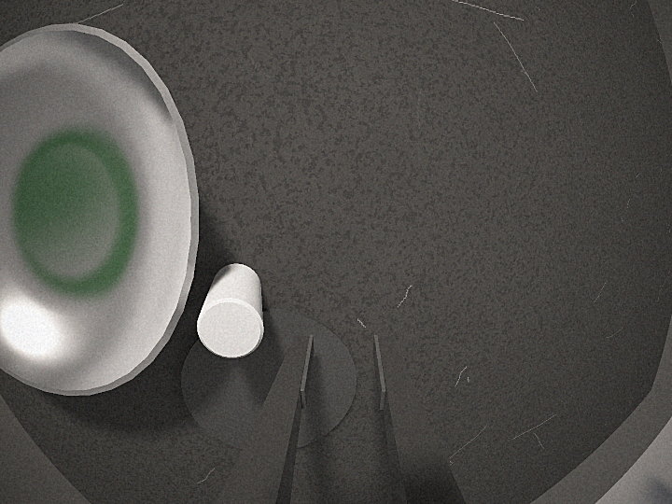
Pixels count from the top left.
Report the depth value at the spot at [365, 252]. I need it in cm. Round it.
17
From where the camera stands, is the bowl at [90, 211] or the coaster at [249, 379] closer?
bowl
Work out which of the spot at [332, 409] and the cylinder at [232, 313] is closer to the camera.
cylinder at [232, 313]
